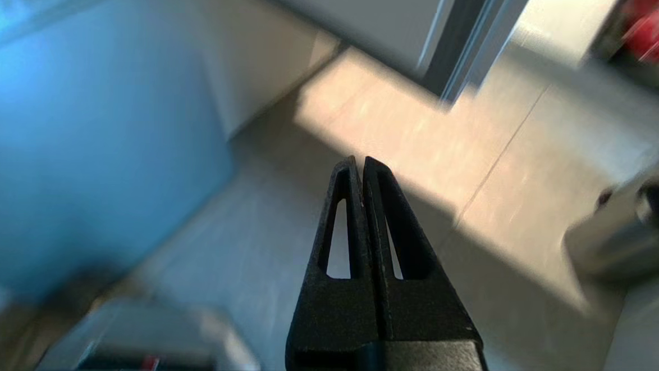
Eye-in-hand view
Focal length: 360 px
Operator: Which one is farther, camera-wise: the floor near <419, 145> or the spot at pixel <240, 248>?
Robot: floor near <419, 145>
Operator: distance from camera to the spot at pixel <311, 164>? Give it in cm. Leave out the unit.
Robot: 136.3
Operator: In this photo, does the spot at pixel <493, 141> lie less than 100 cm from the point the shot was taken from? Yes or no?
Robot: No
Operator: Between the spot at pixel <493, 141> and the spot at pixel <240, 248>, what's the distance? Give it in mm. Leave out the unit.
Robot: 1051
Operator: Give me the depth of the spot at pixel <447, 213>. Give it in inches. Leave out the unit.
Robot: 50.4
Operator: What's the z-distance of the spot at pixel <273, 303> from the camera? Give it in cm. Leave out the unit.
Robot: 108.6
